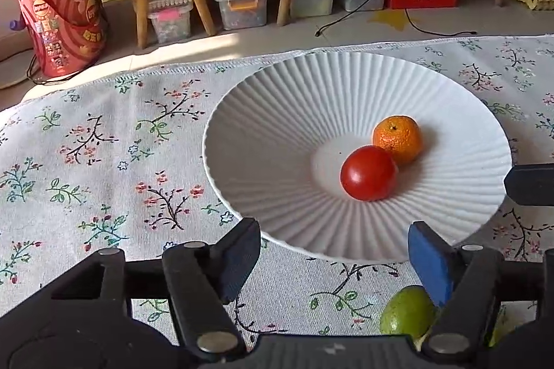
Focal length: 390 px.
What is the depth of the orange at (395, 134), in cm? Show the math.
Physical size ≈ 3.6 cm
Endpoints: (380, 122), (420, 154)
Size in pixels = √((420 − 380)² + (154 − 122)²) = 51 px
Depth = focal length × physical size ÷ size in pixels = 390 × 3.6 ÷ 51 = 27.5 cm
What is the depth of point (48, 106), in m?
0.295
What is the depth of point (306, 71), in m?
0.318
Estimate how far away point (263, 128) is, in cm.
27.6
